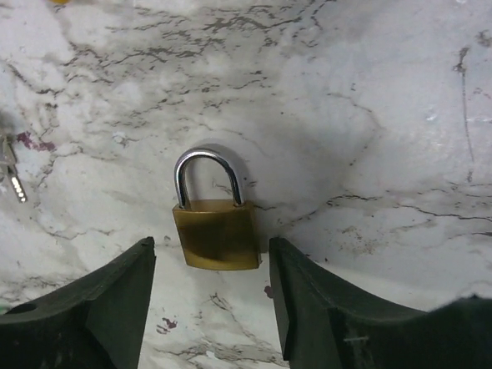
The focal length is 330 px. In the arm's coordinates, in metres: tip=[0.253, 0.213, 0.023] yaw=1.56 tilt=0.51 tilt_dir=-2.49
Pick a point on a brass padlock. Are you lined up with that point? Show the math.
Brass padlock: at (217, 229)
Spot straight below the gripper: (215, 244)
Error right in the picture ~ 0.002 m
Error up in the picture ~ 0.009 m
Picture right, in the arm's axes = (cos(yaw), sin(yaw)) = (cos(1.56), sin(1.56)) = (0.011, 1.000)
Picture up, in the arm's axes = (-sin(yaw), cos(yaw)) = (-1.000, 0.011)
Move = error right * picture right + error up * picture up = 0.002 * (0.011, 1.000) + 0.009 * (-1.000, 0.011) = (-0.009, 0.002) m
New position = tip + move = (0.253, 0.213) + (-0.009, 0.002) = (0.244, 0.215) m
Length of the move = sqrt((-0.009)**2 + 0.002**2) = 0.009 m
Lined up (within 0.02 m)? 0.009 < 0.02, so yes
